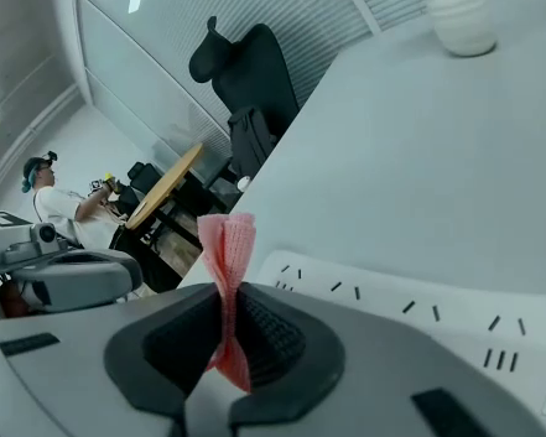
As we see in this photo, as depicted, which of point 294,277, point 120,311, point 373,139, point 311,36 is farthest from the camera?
point 311,36

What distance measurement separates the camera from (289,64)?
0.700m

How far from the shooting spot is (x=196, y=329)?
0.256ft

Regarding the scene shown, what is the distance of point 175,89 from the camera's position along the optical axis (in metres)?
1.112

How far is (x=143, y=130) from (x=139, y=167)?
3.288ft

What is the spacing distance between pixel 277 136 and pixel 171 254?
219.0cm

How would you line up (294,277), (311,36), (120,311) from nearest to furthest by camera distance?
(120,311)
(294,277)
(311,36)

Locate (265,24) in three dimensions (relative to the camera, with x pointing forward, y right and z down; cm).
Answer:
(55.5, 1.6, -81.7)

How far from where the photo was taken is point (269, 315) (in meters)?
0.081

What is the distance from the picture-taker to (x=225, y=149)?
5.018 ft

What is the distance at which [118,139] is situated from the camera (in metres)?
2.388

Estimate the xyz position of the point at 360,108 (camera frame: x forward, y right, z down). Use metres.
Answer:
(0.268, 0.150, -0.171)

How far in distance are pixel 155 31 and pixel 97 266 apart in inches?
58.06

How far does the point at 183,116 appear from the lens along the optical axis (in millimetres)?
1366

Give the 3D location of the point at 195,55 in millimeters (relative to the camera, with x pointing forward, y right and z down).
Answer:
(635, -338, -779)

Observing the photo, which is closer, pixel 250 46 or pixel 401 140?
pixel 401 140

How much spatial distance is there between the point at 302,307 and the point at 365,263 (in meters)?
0.084

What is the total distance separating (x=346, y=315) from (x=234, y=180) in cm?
108.8

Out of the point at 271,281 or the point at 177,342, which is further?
the point at 271,281

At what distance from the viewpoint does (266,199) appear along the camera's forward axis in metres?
0.278

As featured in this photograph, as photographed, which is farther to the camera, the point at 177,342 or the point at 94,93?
the point at 94,93

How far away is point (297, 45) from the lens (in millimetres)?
605

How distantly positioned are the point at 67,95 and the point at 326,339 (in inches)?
163.09
